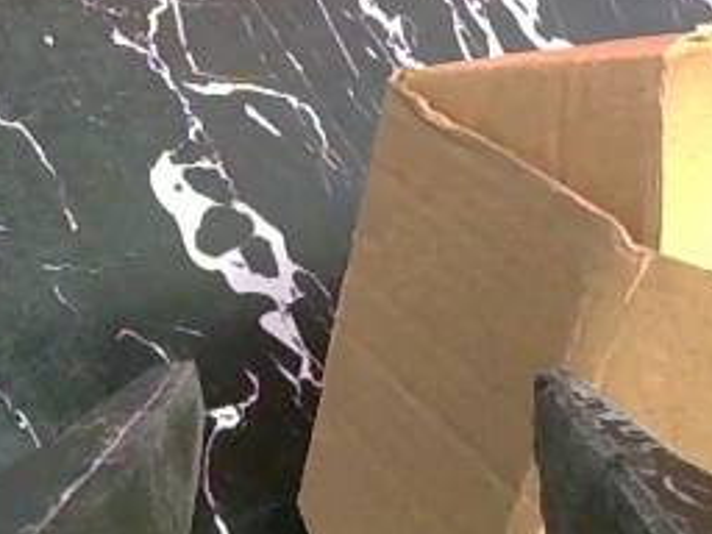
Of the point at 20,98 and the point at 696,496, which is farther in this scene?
the point at 20,98

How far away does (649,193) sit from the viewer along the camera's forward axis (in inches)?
5.79

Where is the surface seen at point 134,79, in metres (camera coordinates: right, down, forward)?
(-0.050, -0.042, 0.245)

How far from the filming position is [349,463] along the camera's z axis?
194 millimetres

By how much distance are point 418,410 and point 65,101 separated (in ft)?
0.351

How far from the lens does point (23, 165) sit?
0.715 feet

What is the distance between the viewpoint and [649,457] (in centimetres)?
10.9

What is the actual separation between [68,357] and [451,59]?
0.541ft

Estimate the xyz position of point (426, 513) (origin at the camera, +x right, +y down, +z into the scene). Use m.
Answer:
(0.012, 0.041, 0.179)

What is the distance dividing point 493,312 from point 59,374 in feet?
0.290

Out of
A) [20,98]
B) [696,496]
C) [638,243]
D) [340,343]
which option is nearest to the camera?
[696,496]

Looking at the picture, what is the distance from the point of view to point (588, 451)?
0.385 feet

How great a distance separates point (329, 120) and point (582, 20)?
0.145m

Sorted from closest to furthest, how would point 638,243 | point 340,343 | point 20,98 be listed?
point 638,243
point 340,343
point 20,98

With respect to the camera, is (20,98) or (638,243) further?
(20,98)

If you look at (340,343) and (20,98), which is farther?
(20,98)

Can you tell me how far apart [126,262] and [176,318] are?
0.015 m

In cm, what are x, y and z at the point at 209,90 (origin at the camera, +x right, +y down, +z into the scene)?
(-3.4, -4.2, 25.8)

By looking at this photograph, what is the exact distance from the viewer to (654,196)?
14.7 centimetres

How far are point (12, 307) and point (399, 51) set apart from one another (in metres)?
0.148

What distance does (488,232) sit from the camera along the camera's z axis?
16.1 cm

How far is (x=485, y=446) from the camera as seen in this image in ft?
0.546

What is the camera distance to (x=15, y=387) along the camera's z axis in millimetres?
198
